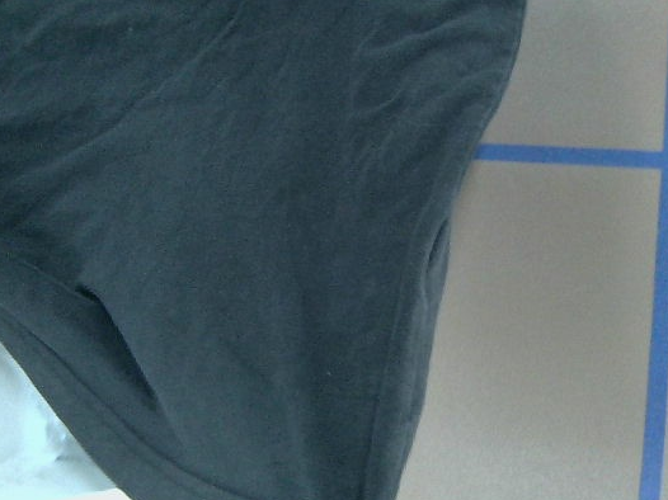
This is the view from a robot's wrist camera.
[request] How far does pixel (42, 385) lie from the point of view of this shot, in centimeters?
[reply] About 27.4 centimetres.
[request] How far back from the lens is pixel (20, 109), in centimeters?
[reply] About 32.9 centimetres.
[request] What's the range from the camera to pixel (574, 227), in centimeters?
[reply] About 32.7 centimetres.
